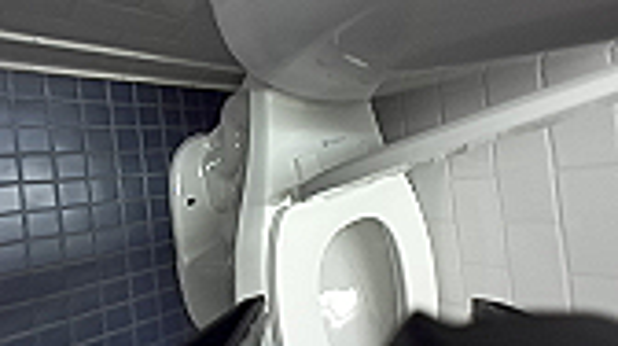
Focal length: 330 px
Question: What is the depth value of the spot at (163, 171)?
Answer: 77.3 cm

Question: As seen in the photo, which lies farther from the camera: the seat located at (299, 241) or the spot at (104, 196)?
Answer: The spot at (104, 196)

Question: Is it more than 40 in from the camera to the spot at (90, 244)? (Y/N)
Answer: N

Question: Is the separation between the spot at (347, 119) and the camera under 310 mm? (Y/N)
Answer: N

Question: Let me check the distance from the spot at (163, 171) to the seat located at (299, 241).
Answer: 48.3 cm

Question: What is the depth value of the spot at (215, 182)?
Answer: 76.9 cm

